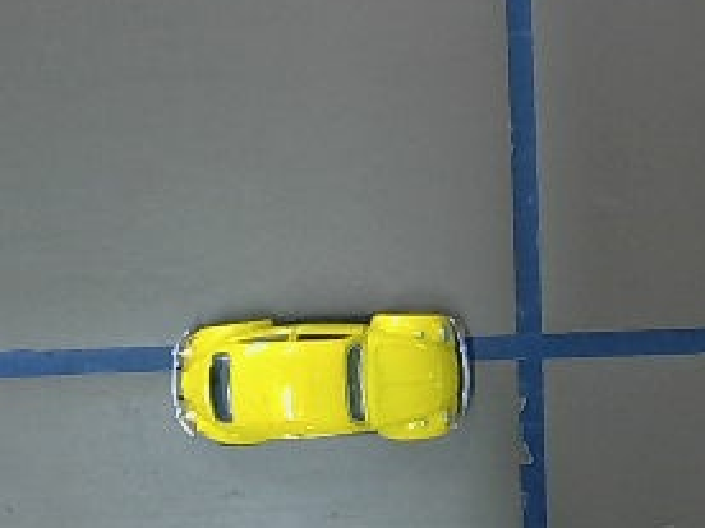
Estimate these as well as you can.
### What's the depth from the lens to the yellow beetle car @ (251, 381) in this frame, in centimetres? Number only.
44.0

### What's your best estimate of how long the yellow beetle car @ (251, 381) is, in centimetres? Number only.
11.4

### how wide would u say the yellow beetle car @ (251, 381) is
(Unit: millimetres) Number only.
42

